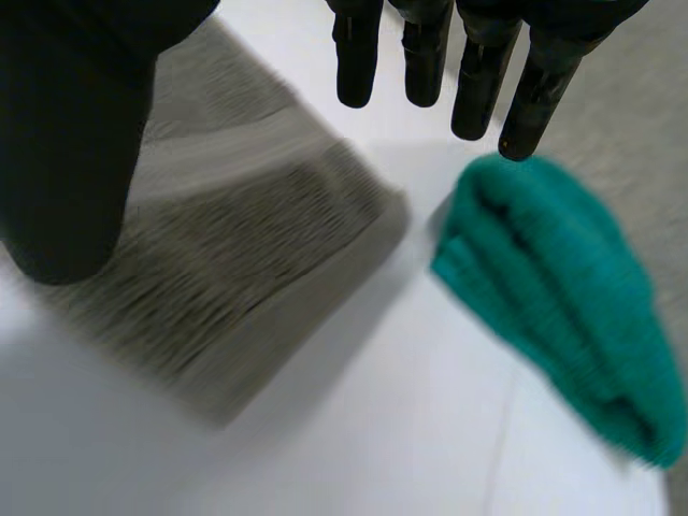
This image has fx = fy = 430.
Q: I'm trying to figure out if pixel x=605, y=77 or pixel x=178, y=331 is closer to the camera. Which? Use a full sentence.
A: The nearer to the camera, of pixel x=605, y=77 and pixel x=178, y=331, is pixel x=178, y=331.
